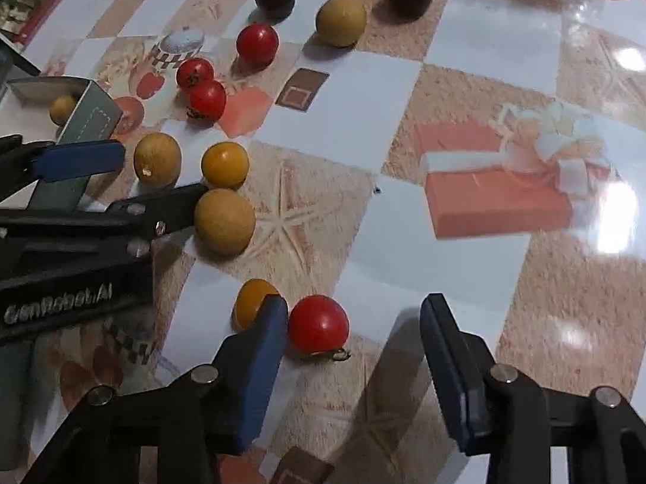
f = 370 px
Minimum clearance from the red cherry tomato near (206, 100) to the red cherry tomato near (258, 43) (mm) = 19 mm
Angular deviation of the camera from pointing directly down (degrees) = 21°
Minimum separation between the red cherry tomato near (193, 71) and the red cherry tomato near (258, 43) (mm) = 17 mm
